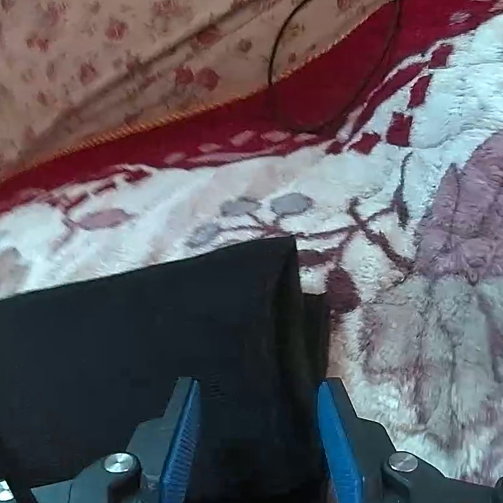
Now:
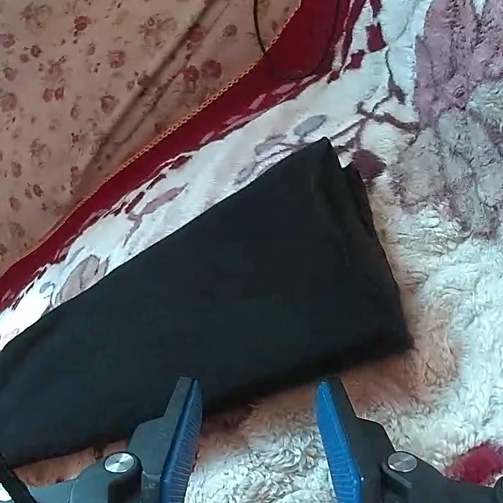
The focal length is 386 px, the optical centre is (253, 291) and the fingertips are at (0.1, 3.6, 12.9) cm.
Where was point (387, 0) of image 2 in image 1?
[434, 99]
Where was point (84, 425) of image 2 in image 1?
out of view
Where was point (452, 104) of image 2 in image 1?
[461, 270]
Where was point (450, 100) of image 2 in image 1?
[462, 264]
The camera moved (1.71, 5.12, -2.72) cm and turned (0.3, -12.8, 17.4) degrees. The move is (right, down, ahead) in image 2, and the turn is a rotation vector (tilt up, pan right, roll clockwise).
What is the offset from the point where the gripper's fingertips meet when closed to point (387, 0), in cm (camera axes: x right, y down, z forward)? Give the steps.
Same point in image 1: (434, 99)
Lens distortion: too large to triangulate
Depth ≈ 19.5 cm
Right of the camera ≈ 9.2 cm
Down from the camera ≈ -19.8 cm
From the fingertips = (right, down, depth) - fingertips = (9.2, -19.8, 19.5) - (0.1, 3.6, 12.9) = (9.1, -23.4, 6.6) cm
If I closed now, would that point be between the fingertips? no
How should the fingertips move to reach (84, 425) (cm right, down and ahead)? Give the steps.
Same point in image 1: out of view, so can't triangulate
Depth ≈ 19.1 cm
Right of the camera ≈ -9.4 cm
Down from the camera ≈ 7.5 cm
From the fingertips = (right, down, depth) - fingertips = (-9.4, 7.5, 19.1) - (0.1, 3.6, 12.9) = (-9.5, 3.9, 6.2) cm
If I closed now, would that point be between the fingertips? no
